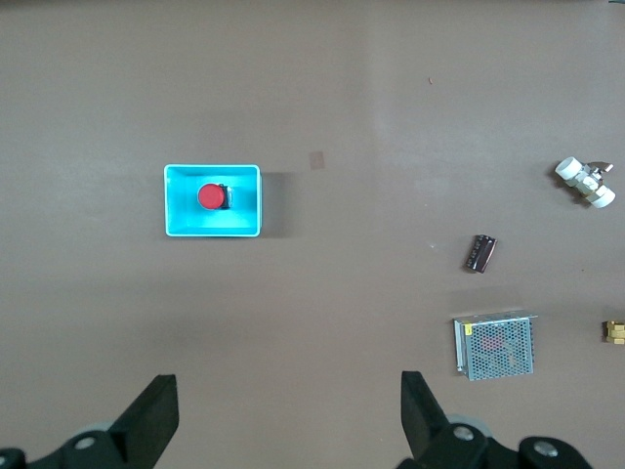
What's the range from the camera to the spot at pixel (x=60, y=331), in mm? 662 mm.
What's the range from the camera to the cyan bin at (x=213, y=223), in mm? 648 mm.
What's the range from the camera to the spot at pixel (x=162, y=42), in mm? 622 mm.
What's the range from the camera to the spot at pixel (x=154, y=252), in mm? 652 mm.
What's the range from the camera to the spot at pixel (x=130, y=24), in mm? 619 mm.
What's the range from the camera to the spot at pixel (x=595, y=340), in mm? 664 mm.
